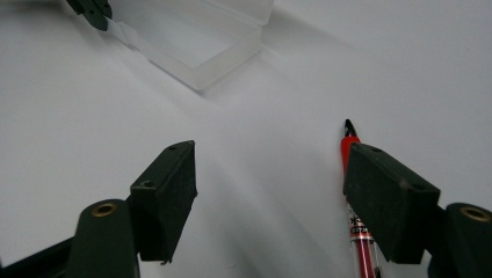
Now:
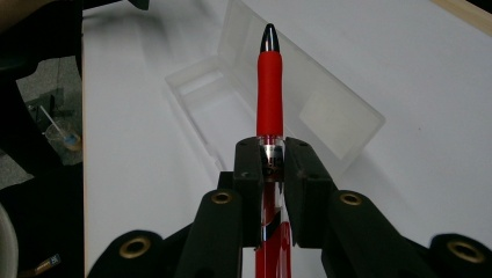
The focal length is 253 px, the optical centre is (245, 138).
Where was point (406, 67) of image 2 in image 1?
out of view
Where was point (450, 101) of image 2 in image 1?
out of view
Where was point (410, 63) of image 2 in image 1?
out of view
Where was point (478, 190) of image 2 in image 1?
[397, 25]
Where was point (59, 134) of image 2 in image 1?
out of view
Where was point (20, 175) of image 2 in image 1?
out of view
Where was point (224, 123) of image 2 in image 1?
[141, 26]
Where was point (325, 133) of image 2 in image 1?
out of view
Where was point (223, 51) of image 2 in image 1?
out of view
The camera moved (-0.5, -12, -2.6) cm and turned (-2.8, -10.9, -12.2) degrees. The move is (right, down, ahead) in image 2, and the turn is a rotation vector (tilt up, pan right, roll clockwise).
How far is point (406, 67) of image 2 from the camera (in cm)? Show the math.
In image 1: out of view, so can't triangulate
Depth by eye ~ 30.2 cm
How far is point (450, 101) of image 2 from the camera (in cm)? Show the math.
In image 1: out of view, so can't triangulate
Depth by eye ~ 26.8 cm
